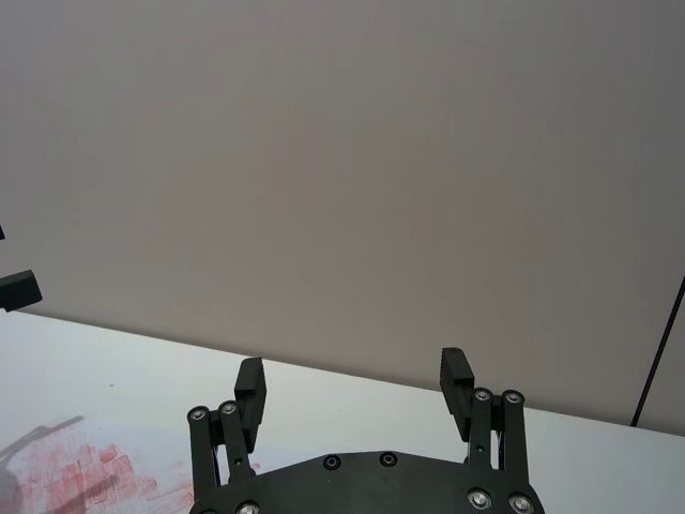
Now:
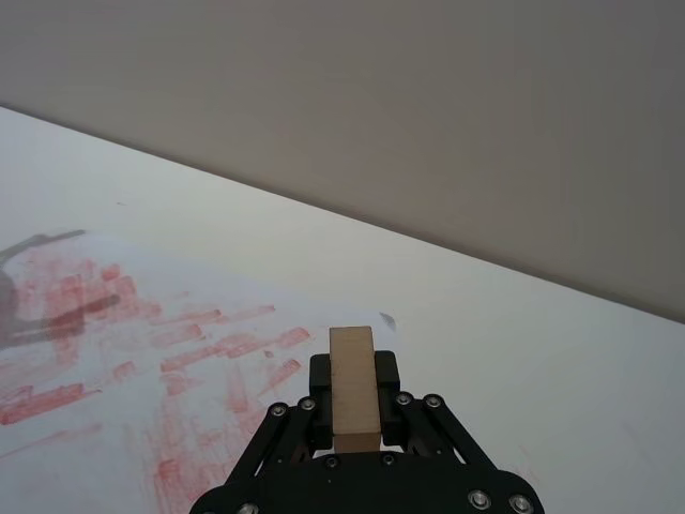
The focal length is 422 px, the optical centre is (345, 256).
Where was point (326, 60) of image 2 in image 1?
[282, 250]
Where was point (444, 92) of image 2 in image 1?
[376, 265]
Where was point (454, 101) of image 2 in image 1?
[384, 270]
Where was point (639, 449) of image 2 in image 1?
out of view
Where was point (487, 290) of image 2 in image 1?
[439, 420]
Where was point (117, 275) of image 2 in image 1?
[114, 456]
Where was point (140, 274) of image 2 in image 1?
[136, 452]
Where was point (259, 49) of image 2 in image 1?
[228, 246]
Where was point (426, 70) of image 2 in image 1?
[359, 251]
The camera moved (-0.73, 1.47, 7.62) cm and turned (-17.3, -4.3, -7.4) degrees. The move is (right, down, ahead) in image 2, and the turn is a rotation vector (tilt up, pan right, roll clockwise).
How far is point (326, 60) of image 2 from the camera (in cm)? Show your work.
Match in image 1: (282, 250)
Lens distortion: small
With the camera's turn undone = (282, 250) rotated by (17.3, 4.3, 7.4) degrees = (322, 112)
Parallax in y = 112 - 60 = 52 px
Pixels from centre = 112 - 256 = -144 px
Depth = (focal length * move down - pixels from centre * move ahead) / parallax = (422 * 1.47 - (-144) * 7.62) / 52 = (620.34 - (-1097.28)) / 52 = 1717.62 / 52 = 33.0 cm
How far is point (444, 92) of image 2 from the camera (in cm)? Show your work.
Match in image 1: (376, 265)
Lens distortion: small
With the camera's turn undone = (376, 265) rotated by (17.3, 4.3, 7.4) degrees = (417, 141)
Parallax in y = 141 - 92 = 49 px
Pixels from centre = 141 - 256 = -115 px
Depth = (focal length * move down - pixels from centre * move ahead) / parallax = (422 * 1.47 - (-115) * 7.62) / 49 = (620.34 - (-876.3)) / 49 = 1496.64 / 49 = 30.5 cm
